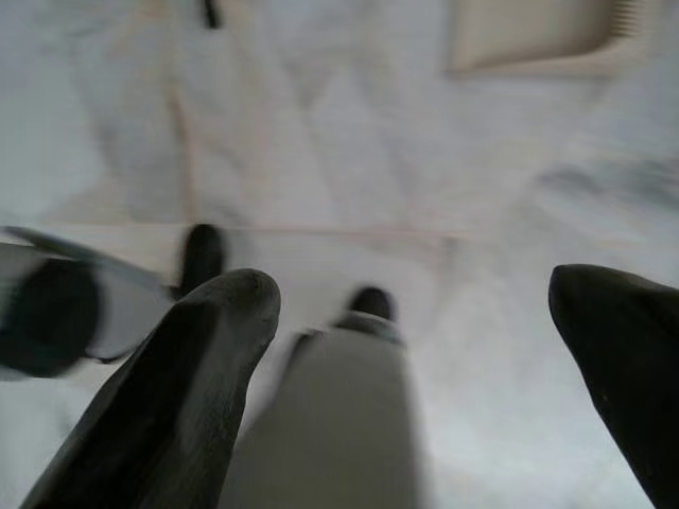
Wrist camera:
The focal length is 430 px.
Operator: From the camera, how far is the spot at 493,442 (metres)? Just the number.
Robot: 0.622
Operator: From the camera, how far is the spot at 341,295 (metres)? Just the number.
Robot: 0.637
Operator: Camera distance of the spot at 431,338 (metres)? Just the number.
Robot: 0.627
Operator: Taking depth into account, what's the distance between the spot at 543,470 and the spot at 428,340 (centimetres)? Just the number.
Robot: 25.0
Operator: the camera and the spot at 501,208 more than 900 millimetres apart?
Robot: no
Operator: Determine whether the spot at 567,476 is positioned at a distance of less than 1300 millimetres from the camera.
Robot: yes
